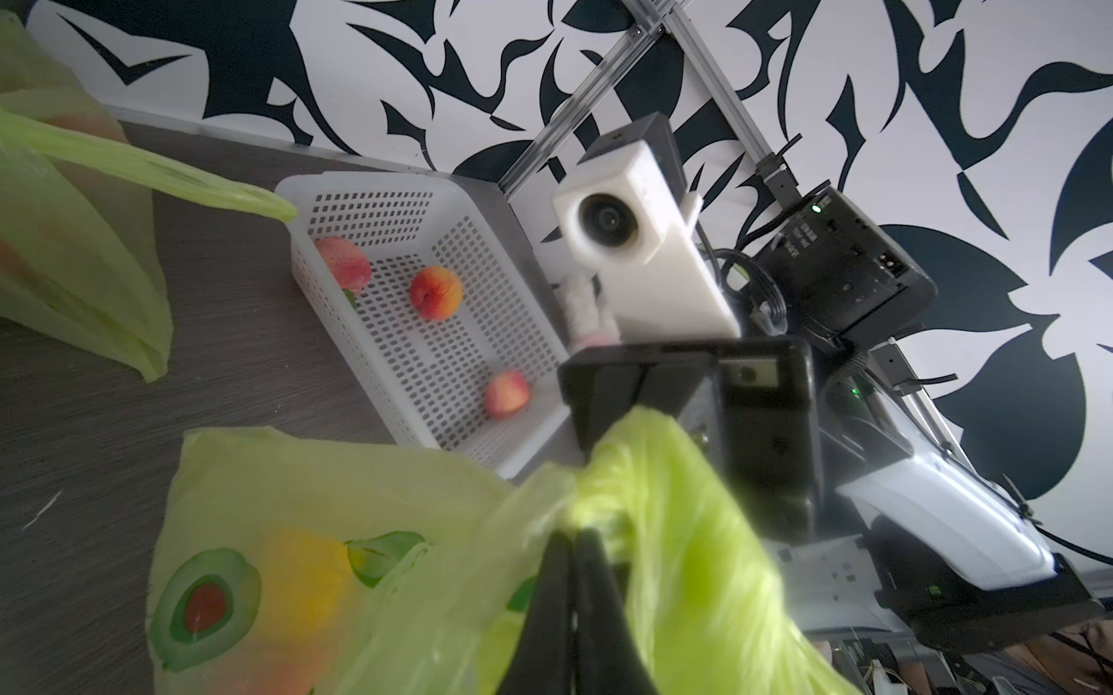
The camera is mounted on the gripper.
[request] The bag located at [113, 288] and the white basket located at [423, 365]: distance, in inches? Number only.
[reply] 11.0
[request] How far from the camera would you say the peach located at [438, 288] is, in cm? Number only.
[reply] 51.0
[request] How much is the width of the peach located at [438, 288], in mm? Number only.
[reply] 67
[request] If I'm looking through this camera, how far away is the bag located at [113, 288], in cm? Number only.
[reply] 26.6
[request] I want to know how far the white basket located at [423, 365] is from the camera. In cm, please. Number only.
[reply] 50.8
